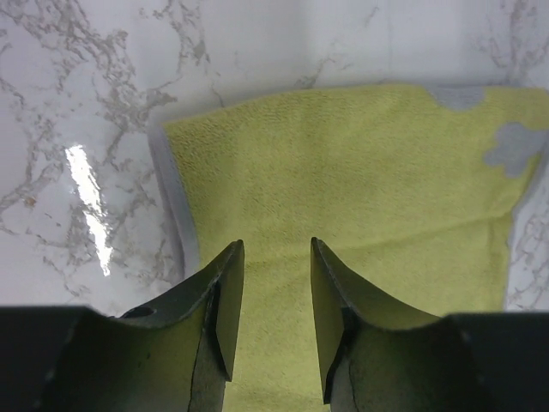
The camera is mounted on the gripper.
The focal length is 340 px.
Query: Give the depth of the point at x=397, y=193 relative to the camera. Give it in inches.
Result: 8.3 in
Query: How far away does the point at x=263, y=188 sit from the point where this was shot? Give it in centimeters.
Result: 18.2 cm
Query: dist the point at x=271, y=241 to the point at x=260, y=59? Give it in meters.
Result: 0.099 m
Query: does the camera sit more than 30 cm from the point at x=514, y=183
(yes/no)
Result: no
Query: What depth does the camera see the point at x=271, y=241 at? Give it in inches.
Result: 7.7 in
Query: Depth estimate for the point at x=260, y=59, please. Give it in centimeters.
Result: 17.5 cm
